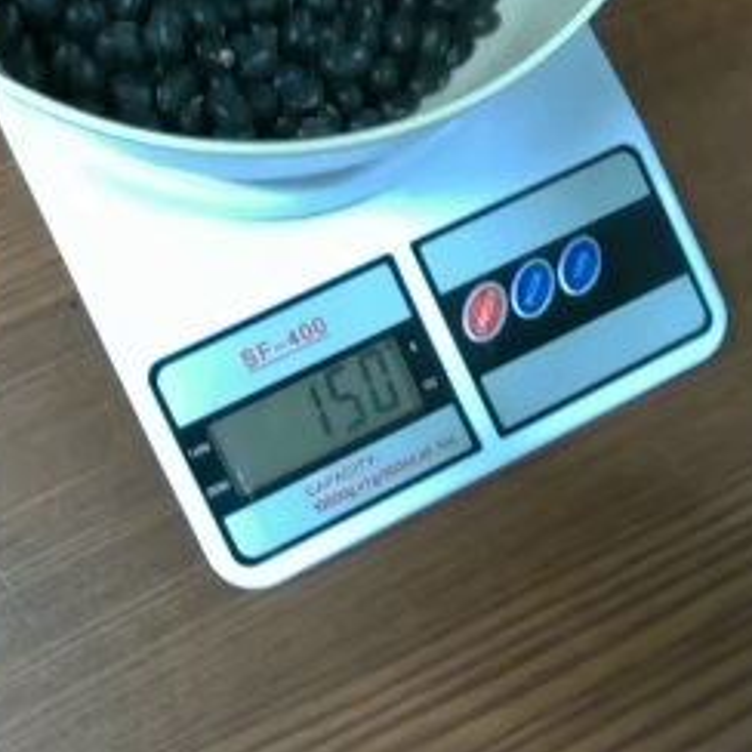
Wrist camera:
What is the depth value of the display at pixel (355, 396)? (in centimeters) 25.5 centimeters
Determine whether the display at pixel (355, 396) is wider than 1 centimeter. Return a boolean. True
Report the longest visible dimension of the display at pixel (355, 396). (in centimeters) 5.1 centimeters
